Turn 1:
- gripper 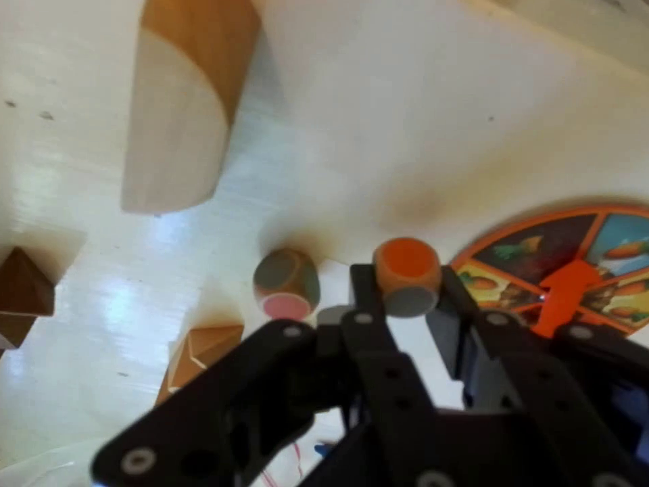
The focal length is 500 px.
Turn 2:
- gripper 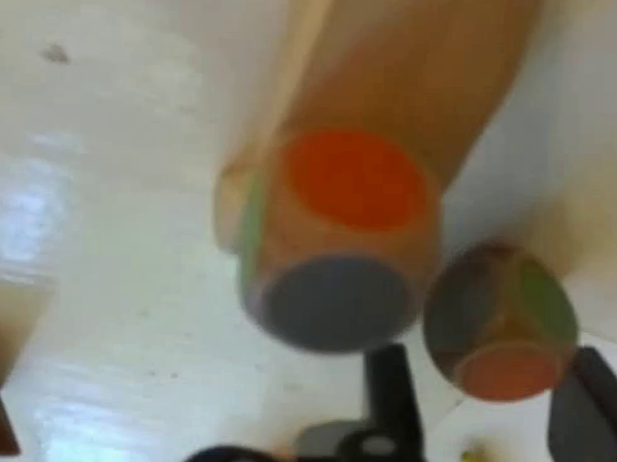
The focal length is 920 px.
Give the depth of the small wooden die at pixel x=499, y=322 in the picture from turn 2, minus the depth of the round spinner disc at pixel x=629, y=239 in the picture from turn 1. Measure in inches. -1 inch
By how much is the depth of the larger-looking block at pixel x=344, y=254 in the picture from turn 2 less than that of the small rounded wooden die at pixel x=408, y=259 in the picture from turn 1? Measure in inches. 2 inches
